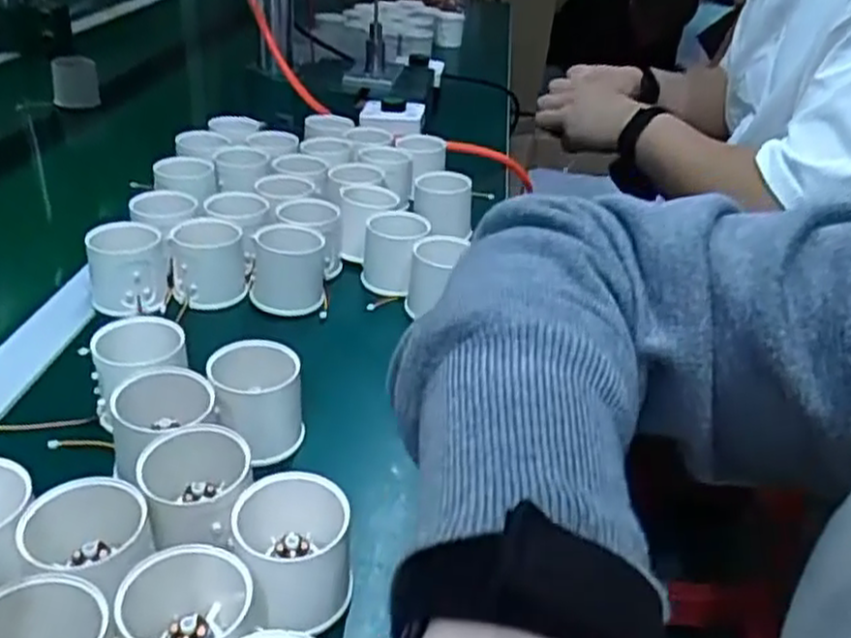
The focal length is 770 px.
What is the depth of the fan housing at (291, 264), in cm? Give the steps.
Opposite edges: (286, 224), (286, 317)
Actual span ≈ 7.2 cm
Span in the image = 317 - 224 = 93 px
Depth = focal length × actual span / span in the image = 770 × 7.2 / 93 = 59.6 cm
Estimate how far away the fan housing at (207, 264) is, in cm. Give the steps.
Opposite edges: (207, 217), (207, 311)
Actual span ≈ 7.3 cm
Span in the image = 311 - 217 = 94 px
Depth = focal length × actual span / span in the image = 770 × 7.3 / 94 = 59.8 cm
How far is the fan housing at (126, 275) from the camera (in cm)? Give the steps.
Opposite edges: (126, 221), (126, 316)
Actual span ≈ 7.1 cm
Span in the image = 316 - 221 = 95 px
Depth = focal length × actual span / span in the image = 770 × 7.1 / 95 = 57.5 cm
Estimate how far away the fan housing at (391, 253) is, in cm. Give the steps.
Opposite edges: (395, 210), (395, 297)
Actual span ≈ 7.2 cm
Span in the image = 297 - 210 = 87 px
Depth = focal length × actual span / span in the image = 770 × 7.2 / 87 = 63.7 cm
